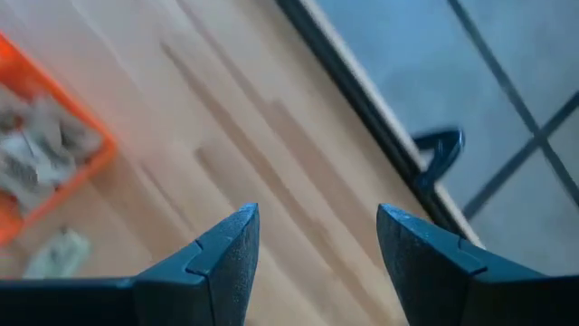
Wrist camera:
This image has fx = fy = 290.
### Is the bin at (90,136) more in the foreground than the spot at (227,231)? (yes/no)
no

